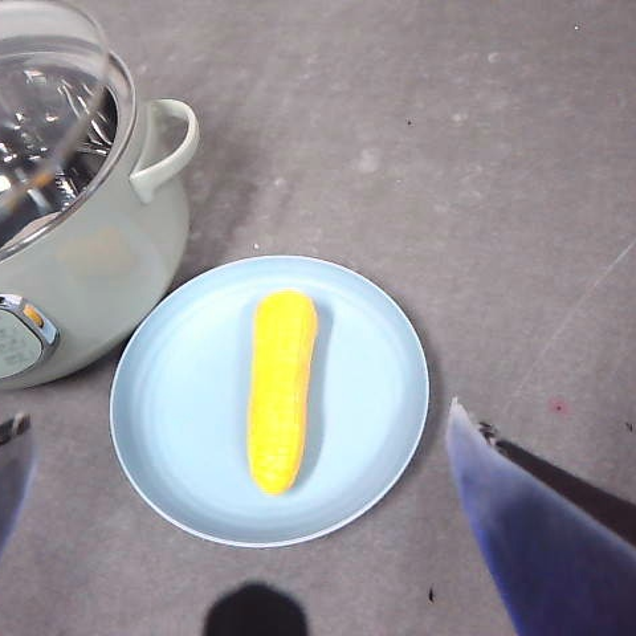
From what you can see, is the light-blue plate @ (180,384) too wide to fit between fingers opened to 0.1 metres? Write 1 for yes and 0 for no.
1

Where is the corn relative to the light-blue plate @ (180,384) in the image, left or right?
Right

